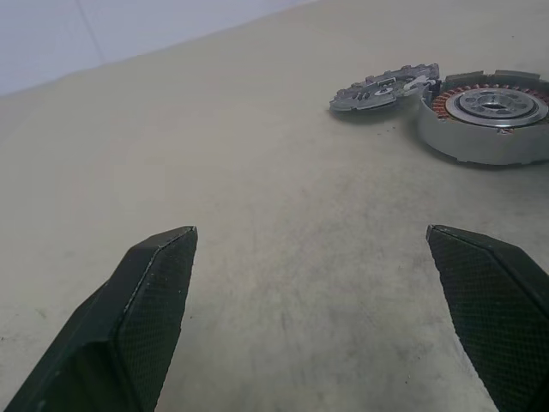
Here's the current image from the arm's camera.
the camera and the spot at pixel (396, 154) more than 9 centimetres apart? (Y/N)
Y

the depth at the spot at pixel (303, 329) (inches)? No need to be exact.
about 5 inches

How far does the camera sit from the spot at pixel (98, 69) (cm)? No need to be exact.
about 47 centimetres

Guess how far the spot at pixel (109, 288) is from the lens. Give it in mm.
about 65 millimetres

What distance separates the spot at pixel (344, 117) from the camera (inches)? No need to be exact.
about 10 inches

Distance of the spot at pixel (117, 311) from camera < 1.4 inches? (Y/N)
N

